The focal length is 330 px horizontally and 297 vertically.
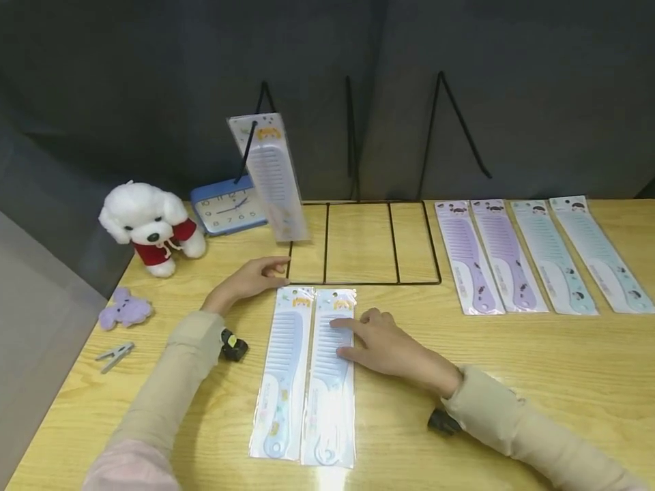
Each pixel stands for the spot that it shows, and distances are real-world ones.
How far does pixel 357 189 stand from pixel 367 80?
0.241 m

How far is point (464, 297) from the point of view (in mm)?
523

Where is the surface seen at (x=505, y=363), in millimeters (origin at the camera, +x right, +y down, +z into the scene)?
(236, 175, 451)

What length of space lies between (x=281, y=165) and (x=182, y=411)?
1.168 feet

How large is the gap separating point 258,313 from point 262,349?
6.4 centimetres

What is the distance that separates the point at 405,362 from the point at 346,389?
0.390ft

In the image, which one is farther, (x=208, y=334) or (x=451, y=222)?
(x=451, y=222)

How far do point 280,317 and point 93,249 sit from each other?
336 millimetres

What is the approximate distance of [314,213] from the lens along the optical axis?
2.212 ft

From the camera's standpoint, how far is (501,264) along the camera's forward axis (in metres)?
0.558

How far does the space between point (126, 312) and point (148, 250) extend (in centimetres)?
11.5

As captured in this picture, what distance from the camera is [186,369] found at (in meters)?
0.394

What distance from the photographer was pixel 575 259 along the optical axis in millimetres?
558

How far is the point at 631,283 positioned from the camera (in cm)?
52.5

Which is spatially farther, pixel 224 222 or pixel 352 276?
pixel 224 222

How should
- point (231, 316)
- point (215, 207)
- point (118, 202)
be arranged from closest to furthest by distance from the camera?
point (118, 202) < point (231, 316) < point (215, 207)

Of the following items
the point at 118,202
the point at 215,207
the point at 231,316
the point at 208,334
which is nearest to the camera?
the point at 208,334

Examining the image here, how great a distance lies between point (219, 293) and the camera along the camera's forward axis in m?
0.476

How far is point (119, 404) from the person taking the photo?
1.520 feet

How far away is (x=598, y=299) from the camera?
508 mm

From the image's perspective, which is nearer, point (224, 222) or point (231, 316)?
point (231, 316)

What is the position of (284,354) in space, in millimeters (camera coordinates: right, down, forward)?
(-62, 175, 481)

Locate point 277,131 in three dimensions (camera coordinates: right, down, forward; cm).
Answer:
(-6.3, -15.8, 41.4)
